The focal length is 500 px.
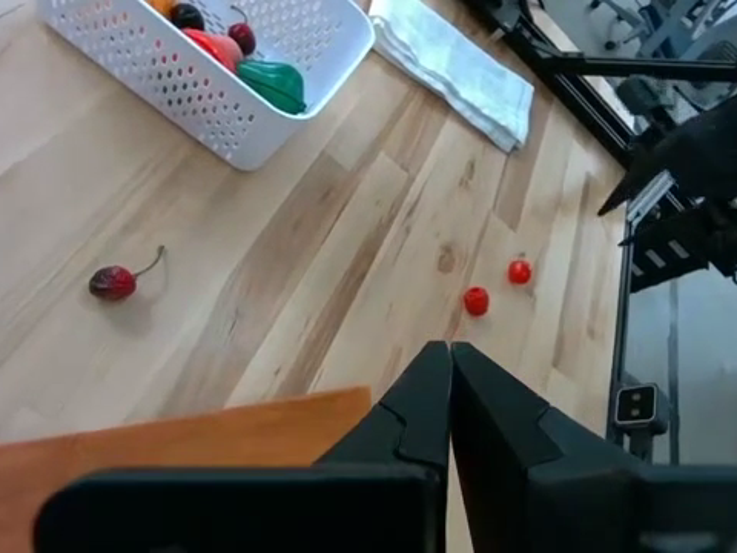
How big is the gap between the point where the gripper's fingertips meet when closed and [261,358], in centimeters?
25.1

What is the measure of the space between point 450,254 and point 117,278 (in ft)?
0.934

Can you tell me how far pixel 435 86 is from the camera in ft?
1.781

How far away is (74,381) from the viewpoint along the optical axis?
0.282 metres

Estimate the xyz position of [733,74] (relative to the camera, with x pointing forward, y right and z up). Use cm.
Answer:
(60.1, 47.2, 26.2)

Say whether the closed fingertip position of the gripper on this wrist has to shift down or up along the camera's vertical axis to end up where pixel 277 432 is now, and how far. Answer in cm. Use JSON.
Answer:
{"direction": "down", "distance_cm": 7.9}

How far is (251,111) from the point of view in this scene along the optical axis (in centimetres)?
31.9

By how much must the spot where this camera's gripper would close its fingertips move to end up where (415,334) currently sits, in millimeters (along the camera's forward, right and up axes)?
(308, 20, -28)

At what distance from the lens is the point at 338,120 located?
1.497 feet

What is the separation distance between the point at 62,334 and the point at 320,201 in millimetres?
203

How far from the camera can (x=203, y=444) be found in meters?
0.295

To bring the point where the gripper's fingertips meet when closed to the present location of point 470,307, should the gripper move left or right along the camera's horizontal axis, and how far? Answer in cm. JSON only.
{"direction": "right", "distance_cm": 7.5}

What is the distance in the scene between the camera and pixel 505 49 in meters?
0.676

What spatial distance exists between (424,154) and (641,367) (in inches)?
82.96

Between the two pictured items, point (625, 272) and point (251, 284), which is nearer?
point (251, 284)

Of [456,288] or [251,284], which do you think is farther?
[456,288]

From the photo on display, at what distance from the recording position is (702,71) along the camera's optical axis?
614mm

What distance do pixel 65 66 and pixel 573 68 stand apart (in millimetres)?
622

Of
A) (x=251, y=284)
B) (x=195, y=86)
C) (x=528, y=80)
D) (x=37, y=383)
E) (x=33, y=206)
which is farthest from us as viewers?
(x=528, y=80)

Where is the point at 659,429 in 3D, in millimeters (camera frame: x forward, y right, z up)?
(463, 287, -151)

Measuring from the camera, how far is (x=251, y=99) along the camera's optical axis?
31.0cm

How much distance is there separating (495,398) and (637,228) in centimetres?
85.4

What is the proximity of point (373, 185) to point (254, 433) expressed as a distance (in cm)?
23.9

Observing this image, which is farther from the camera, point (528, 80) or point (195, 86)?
point (528, 80)

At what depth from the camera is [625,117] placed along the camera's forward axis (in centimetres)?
79.0

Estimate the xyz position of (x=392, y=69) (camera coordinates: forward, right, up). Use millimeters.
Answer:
(527, 26, 219)

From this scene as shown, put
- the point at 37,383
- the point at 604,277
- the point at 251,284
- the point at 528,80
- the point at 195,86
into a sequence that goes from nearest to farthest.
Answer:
1. the point at 37,383
2. the point at 195,86
3. the point at 251,284
4. the point at 604,277
5. the point at 528,80
